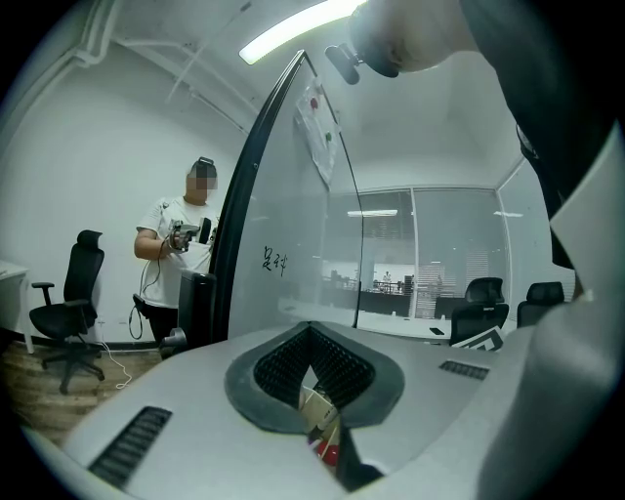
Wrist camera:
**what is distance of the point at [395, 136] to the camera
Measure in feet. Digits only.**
5.8

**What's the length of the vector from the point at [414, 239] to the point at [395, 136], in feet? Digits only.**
5.4

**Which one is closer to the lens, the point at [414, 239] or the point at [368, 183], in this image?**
point at [414, 239]

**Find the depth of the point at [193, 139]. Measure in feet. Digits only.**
4.5

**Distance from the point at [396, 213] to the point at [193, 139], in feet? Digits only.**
9.3

